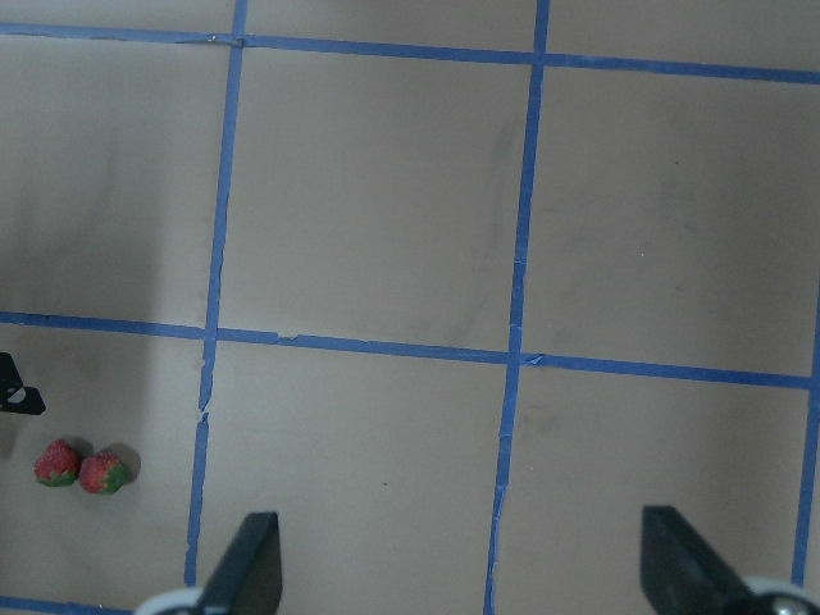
Input: Which side would I find the red strawberry at <58, 464> on relative to my fingers, left or right?
Output: left
Input: how far is the red strawberry at <58, 464> in front of gripper along the direction its pointing
Output: 0.290 metres
